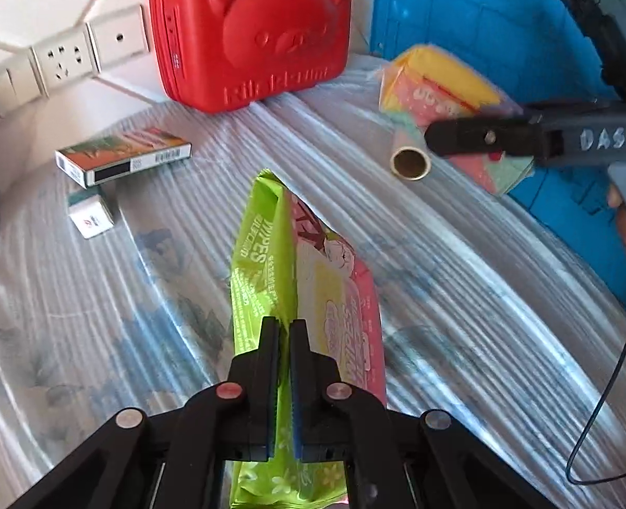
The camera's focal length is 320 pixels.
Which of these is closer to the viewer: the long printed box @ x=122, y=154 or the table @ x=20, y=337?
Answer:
table
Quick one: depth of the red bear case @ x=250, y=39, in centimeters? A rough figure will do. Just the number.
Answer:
32
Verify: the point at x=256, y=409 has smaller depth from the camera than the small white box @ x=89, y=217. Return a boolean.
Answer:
true
